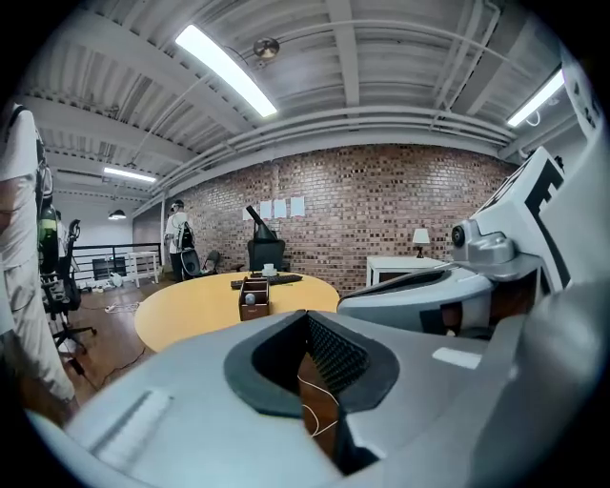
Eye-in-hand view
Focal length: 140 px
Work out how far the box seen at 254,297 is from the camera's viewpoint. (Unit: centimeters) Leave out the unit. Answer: 44.6
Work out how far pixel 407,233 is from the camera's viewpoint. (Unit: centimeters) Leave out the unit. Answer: 171.5
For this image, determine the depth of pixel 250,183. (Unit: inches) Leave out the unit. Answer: 95.2
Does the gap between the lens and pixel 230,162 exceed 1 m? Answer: yes
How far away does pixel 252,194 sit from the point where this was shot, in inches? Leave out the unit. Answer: 94.9
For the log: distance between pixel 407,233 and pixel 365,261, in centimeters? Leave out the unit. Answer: 70.4
